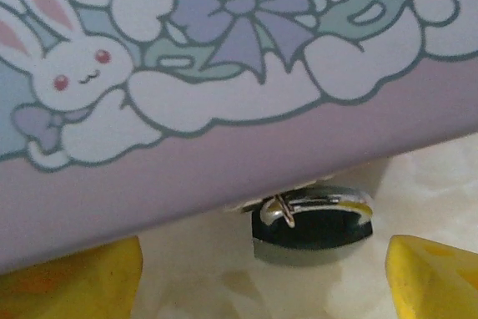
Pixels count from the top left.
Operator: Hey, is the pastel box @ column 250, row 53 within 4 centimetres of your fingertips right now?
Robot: Nope.
